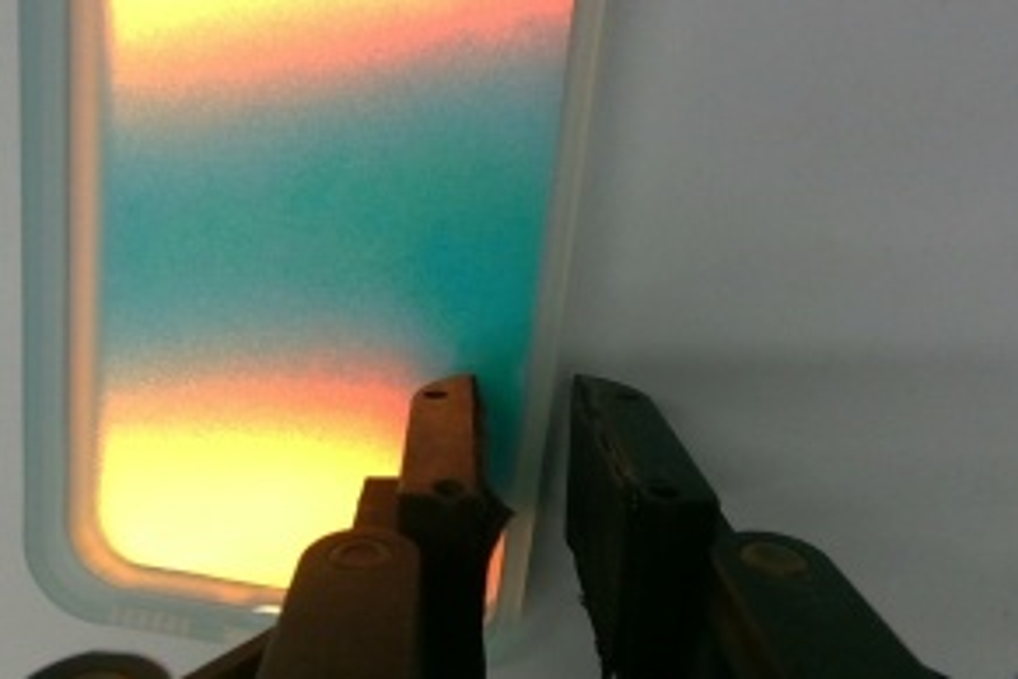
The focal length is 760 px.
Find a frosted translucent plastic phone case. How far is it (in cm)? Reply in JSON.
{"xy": [306, 131], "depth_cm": 10.4}
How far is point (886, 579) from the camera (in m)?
0.11
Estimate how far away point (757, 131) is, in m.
0.10
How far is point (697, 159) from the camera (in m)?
0.10
